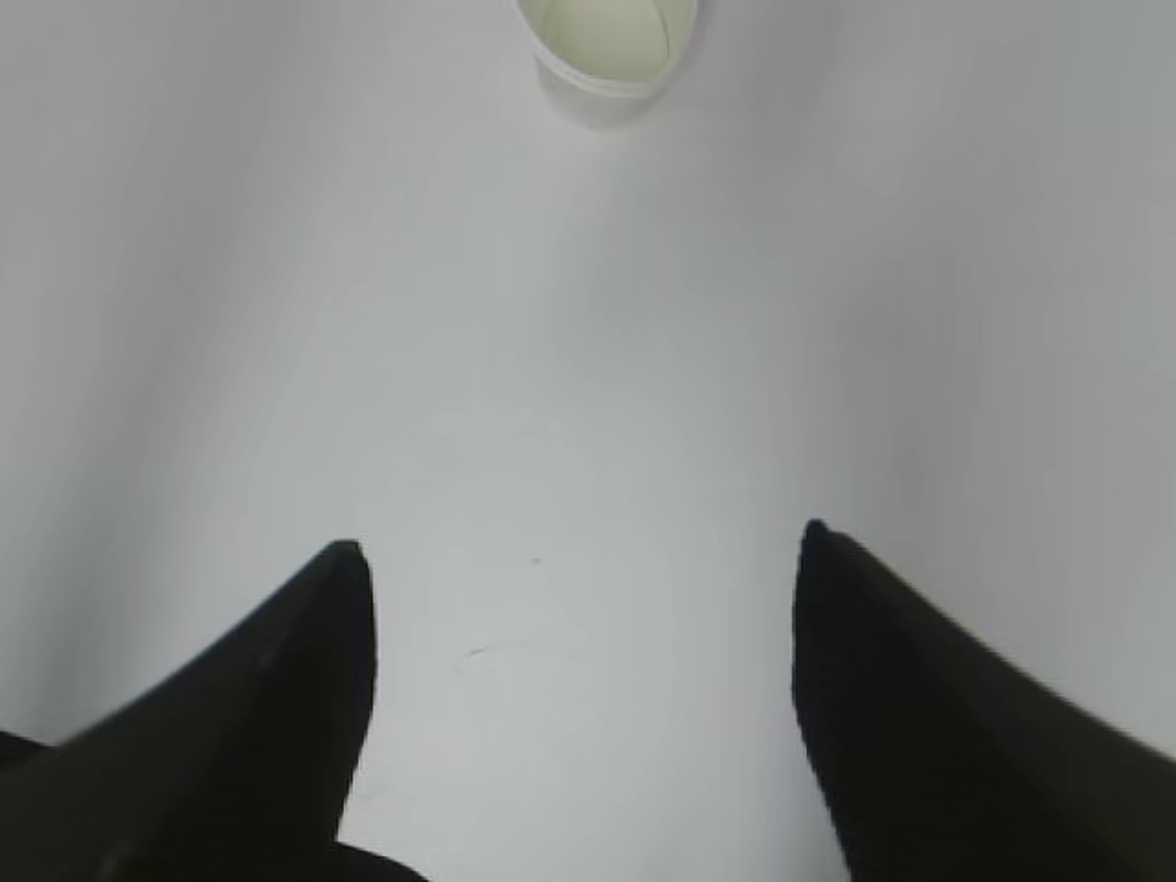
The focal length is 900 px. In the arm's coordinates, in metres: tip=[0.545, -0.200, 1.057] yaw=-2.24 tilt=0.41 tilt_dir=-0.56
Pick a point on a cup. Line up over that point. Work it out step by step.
Cup: pixel (607, 45)
Spot straight below the gripper: (603, 456)
Offset right in the image ≈ 0.003 m
Offset up in the image ≈ 0.177 m
Image right, in the arm's axes = (cos(yaw), sin(yaw)) = (cos(-2.24), sin(-2.24)) = (-0.620, -0.784)
Image up, in the arm's axes = (-sin(yaw), cos(yaw)) = (0.784, -0.620)
Move = offset right × image right + offset up × image up = 0.003 × (-0.620, -0.784) + 0.177 × (0.784, -0.620) = (0.137, -0.112) m
Goal = tip + move = (0.545, -0.200) + (0.137, -0.112) = (0.682, -0.312) m
Length of the move = √(0.137² + (-0.112)²) = 0.177 m
Already lined up (within 0.02 m)? 0.177 ≥ 0.02, so no
